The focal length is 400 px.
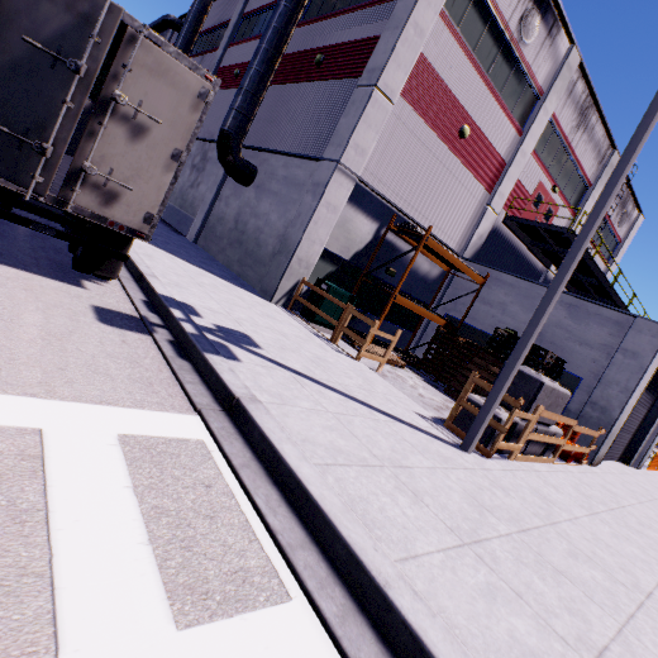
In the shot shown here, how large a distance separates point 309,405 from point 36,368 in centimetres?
322

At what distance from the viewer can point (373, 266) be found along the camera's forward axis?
15.3 m

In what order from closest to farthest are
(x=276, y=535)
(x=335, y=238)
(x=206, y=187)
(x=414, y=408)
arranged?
(x=276, y=535)
(x=414, y=408)
(x=335, y=238)
(x=206, y=187)

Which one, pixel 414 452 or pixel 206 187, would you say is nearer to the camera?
pixel 414 452

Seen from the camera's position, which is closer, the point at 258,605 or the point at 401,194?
the point at 258,605

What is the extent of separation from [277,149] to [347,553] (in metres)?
15.5

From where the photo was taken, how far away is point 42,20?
4923 millimetres

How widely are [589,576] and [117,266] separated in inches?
334

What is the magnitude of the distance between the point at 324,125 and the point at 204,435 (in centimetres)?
1263

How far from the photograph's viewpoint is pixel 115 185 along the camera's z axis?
622 cm

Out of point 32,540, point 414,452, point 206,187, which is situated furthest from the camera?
point 206,187

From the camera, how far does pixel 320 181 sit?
12.8 m

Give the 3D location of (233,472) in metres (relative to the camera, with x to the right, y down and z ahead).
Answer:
(-0.90, 1.36, 3.94)

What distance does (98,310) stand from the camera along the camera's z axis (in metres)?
6.24

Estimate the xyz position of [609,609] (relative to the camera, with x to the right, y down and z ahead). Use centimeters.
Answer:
(300, 298, 432)

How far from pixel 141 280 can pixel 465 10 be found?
13.7 m

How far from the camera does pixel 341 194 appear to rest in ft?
42.4

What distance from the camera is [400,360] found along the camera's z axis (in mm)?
14340

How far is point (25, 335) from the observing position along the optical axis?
456cm

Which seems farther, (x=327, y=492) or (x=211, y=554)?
(x=327, y=492)

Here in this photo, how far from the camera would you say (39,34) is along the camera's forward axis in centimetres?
495

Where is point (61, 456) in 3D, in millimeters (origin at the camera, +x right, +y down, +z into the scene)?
(-2003, 948, 3151)

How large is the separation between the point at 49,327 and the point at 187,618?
158 inches
